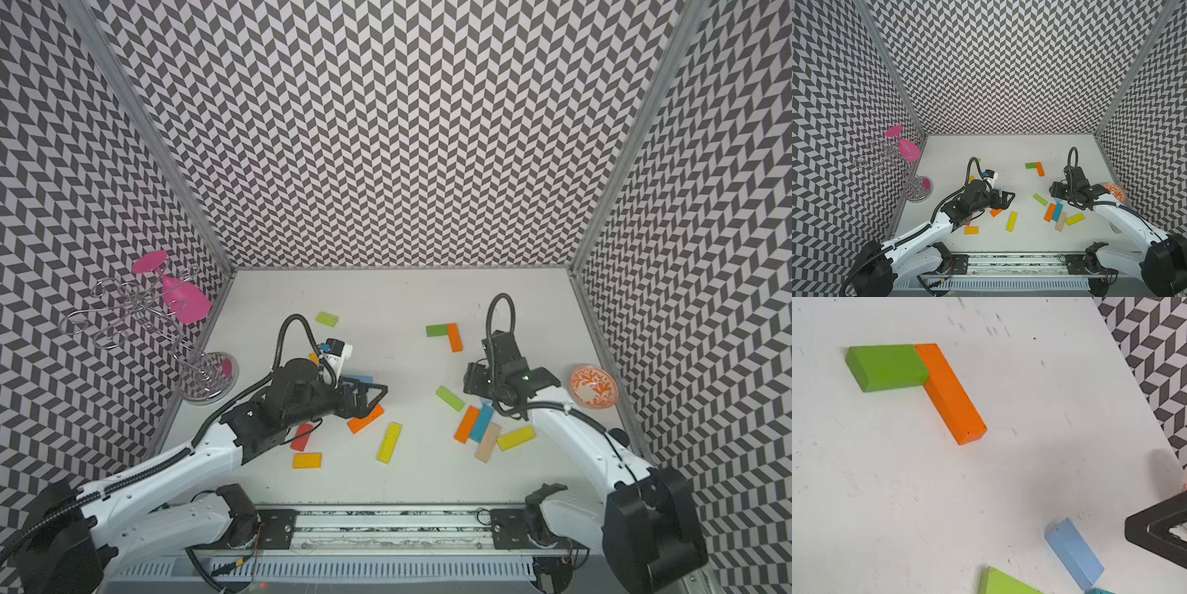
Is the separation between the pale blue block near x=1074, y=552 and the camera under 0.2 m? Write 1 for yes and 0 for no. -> 0
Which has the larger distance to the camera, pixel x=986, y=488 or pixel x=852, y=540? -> pixel x=986, y=488
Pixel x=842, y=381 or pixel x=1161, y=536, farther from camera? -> pixel x=842, y=381
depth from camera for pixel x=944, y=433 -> 0.380 m
